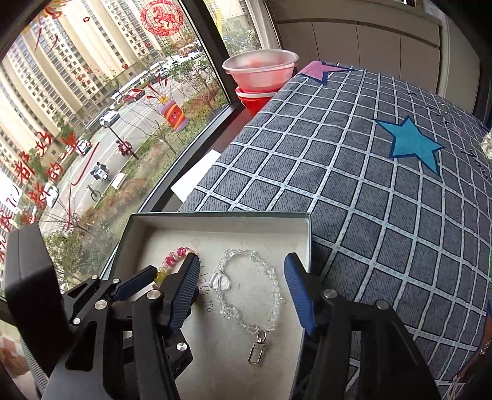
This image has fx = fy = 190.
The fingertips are 4.3 centimeters off the bed.
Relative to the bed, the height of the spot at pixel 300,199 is 0.0 centimeters.
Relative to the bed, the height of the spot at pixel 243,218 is 2.6 centimeters.
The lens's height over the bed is 16.7 centimeters.
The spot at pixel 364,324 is 7.7 centimeters above the bed.
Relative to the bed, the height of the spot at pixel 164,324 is 10.3 centimeters.
